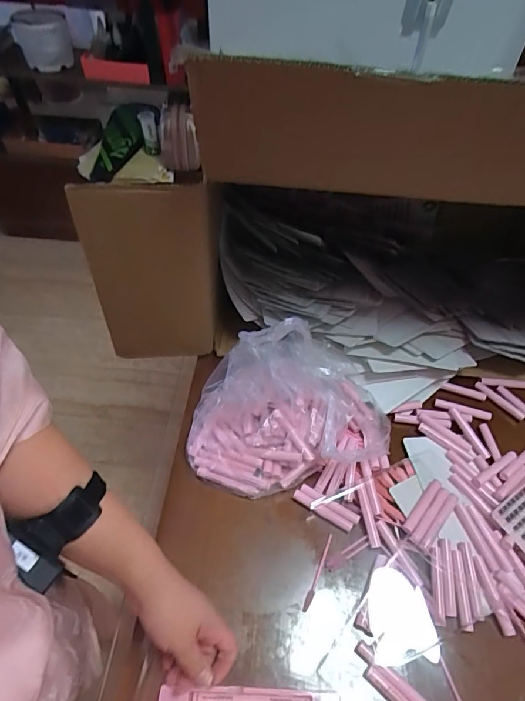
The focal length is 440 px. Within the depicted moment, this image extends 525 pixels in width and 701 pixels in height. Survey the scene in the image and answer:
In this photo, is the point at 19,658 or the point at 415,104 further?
the point at 415,104

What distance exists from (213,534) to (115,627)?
2.109 feet

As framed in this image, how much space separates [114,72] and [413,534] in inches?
72.45

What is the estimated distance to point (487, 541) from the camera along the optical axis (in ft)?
1.865

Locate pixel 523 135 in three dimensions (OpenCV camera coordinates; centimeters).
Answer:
(25.0, -20.6, 42.1)

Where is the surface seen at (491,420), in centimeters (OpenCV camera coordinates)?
(36.7, 11.3, 70.3)

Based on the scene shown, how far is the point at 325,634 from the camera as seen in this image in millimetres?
513

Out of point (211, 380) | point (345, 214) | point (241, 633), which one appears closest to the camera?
point (241, 633)

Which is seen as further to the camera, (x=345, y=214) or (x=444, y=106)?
(x=345, y=214)

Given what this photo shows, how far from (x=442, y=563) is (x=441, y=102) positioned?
521mm

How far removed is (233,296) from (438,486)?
425mm

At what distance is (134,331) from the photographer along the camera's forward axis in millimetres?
666

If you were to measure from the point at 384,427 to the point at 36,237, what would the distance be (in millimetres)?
2199

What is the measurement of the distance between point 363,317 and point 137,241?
36.6 cm

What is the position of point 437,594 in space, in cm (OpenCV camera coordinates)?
(21.4, 29.8, 53.8)

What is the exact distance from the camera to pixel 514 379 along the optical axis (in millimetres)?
750

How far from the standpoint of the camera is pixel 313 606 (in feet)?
1.733

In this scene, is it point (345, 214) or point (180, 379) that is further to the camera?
point (180, 379)

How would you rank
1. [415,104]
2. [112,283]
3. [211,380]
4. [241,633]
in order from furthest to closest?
1. [211,380]
2. [112,283]
3. [241,633]
4. [415,104]

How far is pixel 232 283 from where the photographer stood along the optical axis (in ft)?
2.372

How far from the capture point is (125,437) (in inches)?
63.47

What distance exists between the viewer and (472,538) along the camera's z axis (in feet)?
1.873

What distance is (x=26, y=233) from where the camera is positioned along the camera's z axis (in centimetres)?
222.7
